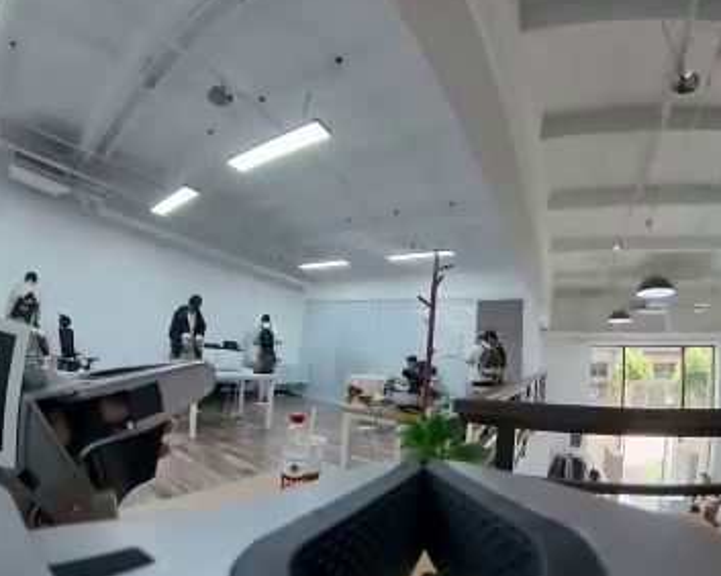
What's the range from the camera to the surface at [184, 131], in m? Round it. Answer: ~3.90 metres
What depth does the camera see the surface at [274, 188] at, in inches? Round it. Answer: ~211 inches
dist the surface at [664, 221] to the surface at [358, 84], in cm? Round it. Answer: ~519 centimetres
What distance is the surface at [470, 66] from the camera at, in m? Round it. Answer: ~0.93 metres
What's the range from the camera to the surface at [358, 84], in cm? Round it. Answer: ~297 centimetres
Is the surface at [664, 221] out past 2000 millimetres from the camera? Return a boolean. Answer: True
